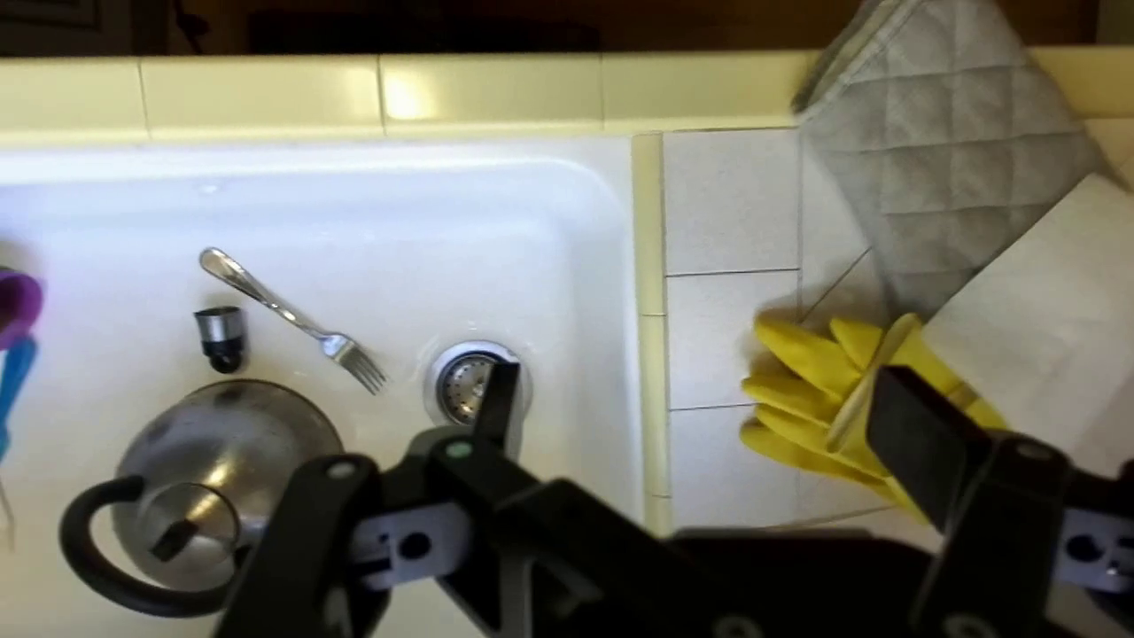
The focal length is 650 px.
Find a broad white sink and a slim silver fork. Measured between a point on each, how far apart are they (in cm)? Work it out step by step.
Broad white sink: pixel (353, 213), depth ≈ 61.7 cm
Slim silver fork: pixel (285, 309), depth ≈ 63.6 cm
Offset across the image ≈ 11.7 cm
Depth offset = 63.6 - 61.7 = 1.9 cm
Total distance = sqrt(offset across the image^2 + depth offset^2) = sqrt(11.7^2 + 1.9^2) = 11.9 cm
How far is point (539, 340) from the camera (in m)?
0.66
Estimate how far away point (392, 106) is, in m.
0.41
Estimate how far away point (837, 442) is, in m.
0.44
